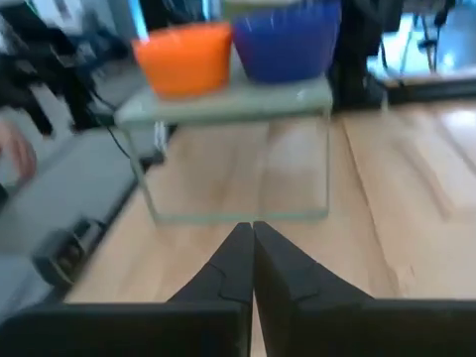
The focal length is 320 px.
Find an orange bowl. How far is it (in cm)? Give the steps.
Location: (181, 56)
Opposite edges: (142, 70), (229, 52)
Size in the image = √((229 - 142)² + (70 - 52)²) = 89 px
Real size ≈ 10.5 cm
Distance from the camera = focal length × real size / size in the image = 320 × 10.5 / 89 = 37.8 cm
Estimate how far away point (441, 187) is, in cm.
40.7
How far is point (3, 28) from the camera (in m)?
0.618
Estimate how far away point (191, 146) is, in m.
0.622
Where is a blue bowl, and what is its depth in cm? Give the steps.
Location: (286, 36)
Opposite edges: (237, 51), (336, 36)
Size in the image = √((336 - 237)² + (51 - 36)²) = 100 px
Real size ≈ 10.8 cm
Distance from the camera = focal length × real size / size in the image = 320 × 10.8 / 100 = 34.6 cm
